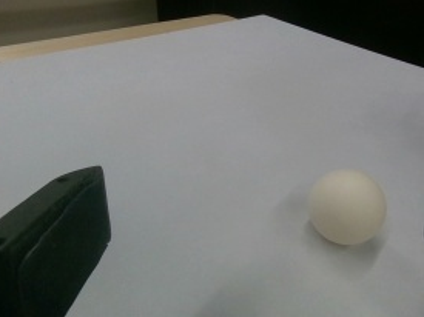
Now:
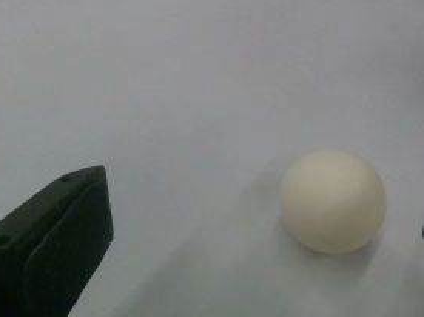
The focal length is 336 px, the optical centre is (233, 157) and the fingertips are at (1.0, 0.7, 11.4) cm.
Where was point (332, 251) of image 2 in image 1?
[348, 243]
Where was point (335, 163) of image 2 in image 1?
[350, 177]
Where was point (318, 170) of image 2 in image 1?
[337, 181]
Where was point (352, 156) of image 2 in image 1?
[362, 174]
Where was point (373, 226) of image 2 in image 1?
[377, 224]
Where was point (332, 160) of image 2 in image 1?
[347, 175]
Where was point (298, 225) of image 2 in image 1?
[323, 221]
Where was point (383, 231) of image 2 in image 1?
[386, 238]
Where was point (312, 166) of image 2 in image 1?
[332, 178]
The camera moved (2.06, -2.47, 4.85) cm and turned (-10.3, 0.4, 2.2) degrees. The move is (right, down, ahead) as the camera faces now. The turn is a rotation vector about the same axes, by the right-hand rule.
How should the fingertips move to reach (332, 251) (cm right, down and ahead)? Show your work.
In image 1: (348, 243)
Lens distortion: small
With the camera's turn undone = (348, 243) rotated by (10.3, -0.4, -2.2) degrees = (344, 176)
Parallax in y = 176 - 251 = -75 px
Pixels from centre = 176 - 157 = 19 px
Depth = (focal length * move down - pixels from centre * move ahead) / parallax = (336 * (-2.47) - 19 * 4.85) / (-75) = (-829.92 - 92.15) / (-75) = -922.07 / (-75) = 12.3 cm
Right of the camera = (x - centre x) * depth / focal length = (332 - 233) * 12.3 / 336 = 3.6 cm
Down from the camera = (y - centre y) * depth / focal length = (251 - 157) * 12.3 / 336 = 3.4 cm
From the fingertips = (right, down, depth) - fingertips = (3.6, 3.4, 12.3) - (1.0, 0.7, 11.4) = (2.6, 2.7, 0.9) cm
Between the fingers? no
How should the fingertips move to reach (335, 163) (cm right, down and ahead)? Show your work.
In image 1: (350, 177)
Lens distortion: small
With the camera's turn undone = (350, 177) rotated by (10.3, -0.4, -2.2) degrees = (348, 112)
Parallax in y = 112 - 163 = -51 px
Pixels from centre = 112 - 157 = -45 px
Depth = (focal length * move down - pixels from centre * move ahead) / parallax = (336 * (-2.47) - (-45) * 4.85) / (-51) = (-829.92 - (-218.25)) / (-51) = -611.67 / (-51) = 12.0 cm
Right of the camera = (x - centre x) * depth / focal length = (335 - 233) * 12.0 / 336 = 3.6 cm
Down from the camera = (y - centre y) * depth / focal length = (163 - 157) * 12.0 / 336 = 0.2 cm
From the fingertips = (right, down, depth) - fingertips = (3.6, 0.2, 12.0) - (1.0, 0.7, 11.4) = (2.6, -0.5, 0.6) cm
Between the fingers? maybe
